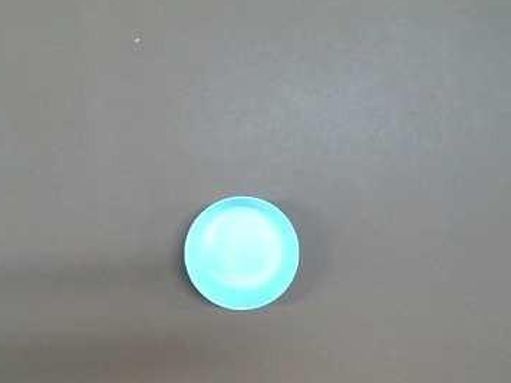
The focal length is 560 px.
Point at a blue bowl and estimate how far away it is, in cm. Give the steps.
Pixel: (243, 241)
Edge pixels: (184, 253), (299, 253)
Apparent size = 299 - 184 = 115 px
Real size ≈ 12.1 cm
Distance from the camera = focal length × real size / apparent size = 560 × 12.1 / 115 = 58.9 cm
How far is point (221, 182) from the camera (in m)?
0.602
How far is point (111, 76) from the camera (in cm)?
58.3
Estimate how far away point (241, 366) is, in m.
0.638
